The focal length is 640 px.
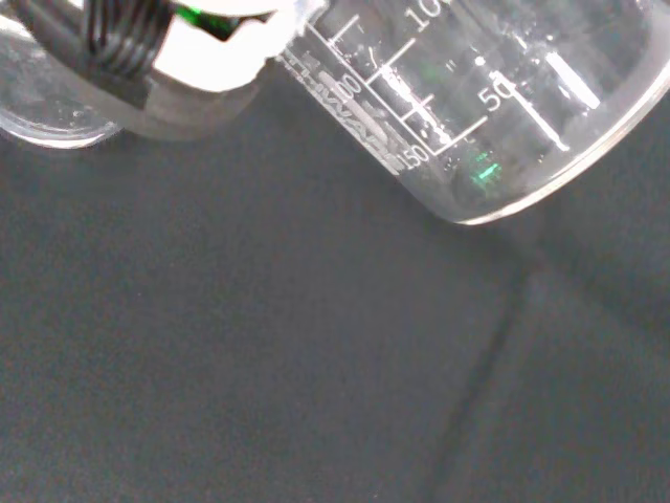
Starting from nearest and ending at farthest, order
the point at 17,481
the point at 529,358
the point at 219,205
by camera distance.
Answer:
1. the point at 17,481
2. the point at 219,205
3. the point at 529,358

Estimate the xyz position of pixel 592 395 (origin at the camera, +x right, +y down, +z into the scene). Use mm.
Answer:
(132, 74, 335)

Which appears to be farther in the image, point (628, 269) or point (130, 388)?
point (628, 269)

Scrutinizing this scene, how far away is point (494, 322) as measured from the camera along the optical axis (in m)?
0.317

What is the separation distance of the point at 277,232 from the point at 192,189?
4.0cm

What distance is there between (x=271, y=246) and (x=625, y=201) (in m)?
0.214

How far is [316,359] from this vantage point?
27.6 cm

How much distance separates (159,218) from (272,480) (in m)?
0.115

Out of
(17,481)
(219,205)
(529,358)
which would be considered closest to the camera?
(17,481)

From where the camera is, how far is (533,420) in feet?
1.040

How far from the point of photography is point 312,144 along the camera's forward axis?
290mm

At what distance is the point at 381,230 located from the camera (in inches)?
11.74

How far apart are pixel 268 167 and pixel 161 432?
0.117 m

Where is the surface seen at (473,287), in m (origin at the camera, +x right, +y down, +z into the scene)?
(0.067, 0.017, 0.315)

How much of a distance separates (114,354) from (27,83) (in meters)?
0.103

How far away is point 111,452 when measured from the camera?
0.237 m

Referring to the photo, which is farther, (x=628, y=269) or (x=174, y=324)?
(x=628, y=269)

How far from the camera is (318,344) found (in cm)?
27.7

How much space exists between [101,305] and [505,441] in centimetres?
19.5

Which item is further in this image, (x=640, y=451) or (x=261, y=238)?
(x=640, y=451)

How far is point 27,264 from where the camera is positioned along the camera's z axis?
0.236 meters

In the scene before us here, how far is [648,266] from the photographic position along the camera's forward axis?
1.202 ft

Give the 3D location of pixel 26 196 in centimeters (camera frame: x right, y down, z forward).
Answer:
(-11.5, -2.1, 23.9)
